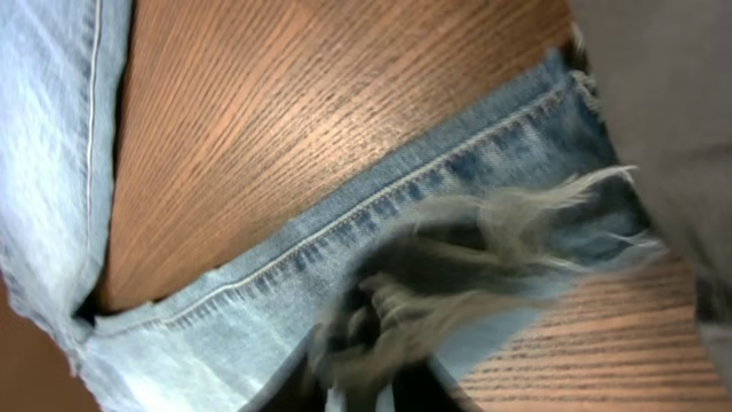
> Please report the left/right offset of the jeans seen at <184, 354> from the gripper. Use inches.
Around 6.2 in to the left.
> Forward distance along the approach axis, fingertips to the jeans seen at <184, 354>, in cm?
16.7 cm along the approach axis.
